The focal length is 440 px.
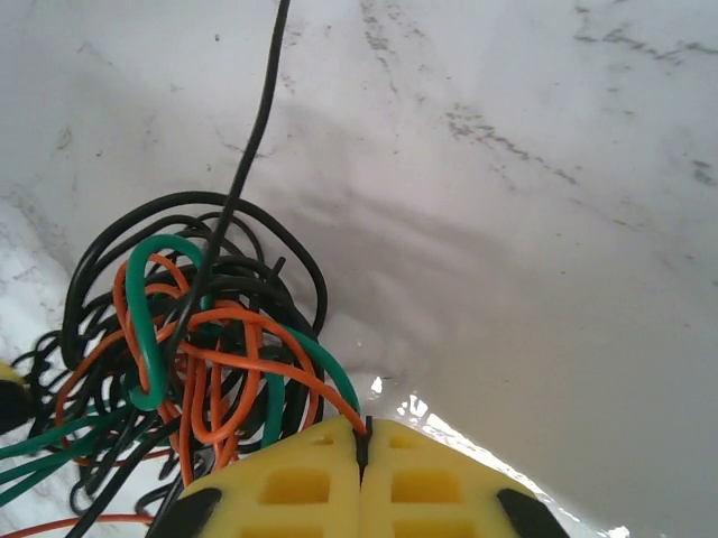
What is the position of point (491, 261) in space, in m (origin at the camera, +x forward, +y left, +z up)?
(0.095, -0.028, 0.002)

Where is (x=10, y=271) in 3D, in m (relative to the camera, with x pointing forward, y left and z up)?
(0.219, 0.174, 0.000)

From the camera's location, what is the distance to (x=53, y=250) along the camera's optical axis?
0.637 ft

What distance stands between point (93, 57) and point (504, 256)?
0.167 meters

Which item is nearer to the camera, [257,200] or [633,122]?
[633,122]

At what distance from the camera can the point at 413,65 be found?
100 mm

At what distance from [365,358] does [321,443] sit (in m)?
0.037

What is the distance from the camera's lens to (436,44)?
0.096 m

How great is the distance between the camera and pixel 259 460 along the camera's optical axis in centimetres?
7.3

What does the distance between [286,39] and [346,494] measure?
11.0 centimetres

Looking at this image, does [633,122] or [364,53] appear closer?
[633,122]

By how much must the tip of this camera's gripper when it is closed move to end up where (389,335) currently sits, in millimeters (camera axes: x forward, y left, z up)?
(16, -7, 20)

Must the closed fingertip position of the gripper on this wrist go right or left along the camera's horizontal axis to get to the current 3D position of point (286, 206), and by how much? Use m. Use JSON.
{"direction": "left", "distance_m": 0.020}

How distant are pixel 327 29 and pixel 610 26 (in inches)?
2.53

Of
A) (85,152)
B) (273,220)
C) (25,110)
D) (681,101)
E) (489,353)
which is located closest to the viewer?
(681,101)

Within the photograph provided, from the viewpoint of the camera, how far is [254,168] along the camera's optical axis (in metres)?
0.128

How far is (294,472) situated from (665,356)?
0.069m

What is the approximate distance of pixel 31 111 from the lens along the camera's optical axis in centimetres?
19.2

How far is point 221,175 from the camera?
0.135 metres

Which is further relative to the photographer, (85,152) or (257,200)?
(85,152)

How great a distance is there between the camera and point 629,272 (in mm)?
82

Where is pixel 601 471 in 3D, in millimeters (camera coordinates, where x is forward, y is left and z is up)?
(87, -48, -40)

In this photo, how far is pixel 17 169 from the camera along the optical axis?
20.5 cm

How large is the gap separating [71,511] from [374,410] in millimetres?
186

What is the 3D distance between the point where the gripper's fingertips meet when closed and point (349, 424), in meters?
0.010

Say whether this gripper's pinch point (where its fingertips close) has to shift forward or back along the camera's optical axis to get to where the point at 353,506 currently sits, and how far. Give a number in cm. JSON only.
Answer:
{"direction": "back", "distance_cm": 3.3}

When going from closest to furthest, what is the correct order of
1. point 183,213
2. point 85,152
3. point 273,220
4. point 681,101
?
point 681,101, point 273,220, point 183,213, point 85,152
